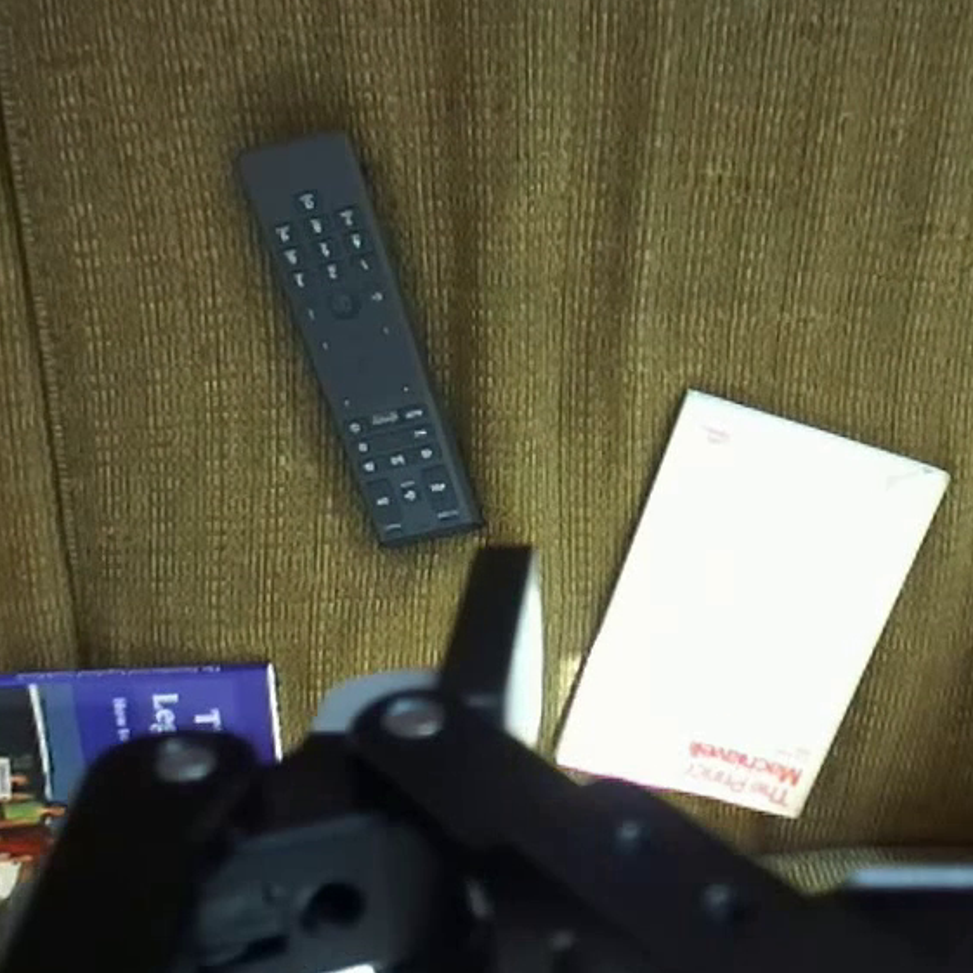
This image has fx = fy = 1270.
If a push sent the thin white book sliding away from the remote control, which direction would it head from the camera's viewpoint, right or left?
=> right
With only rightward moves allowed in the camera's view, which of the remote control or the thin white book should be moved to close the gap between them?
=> the remote control
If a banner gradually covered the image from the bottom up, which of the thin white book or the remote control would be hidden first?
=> the thin white book
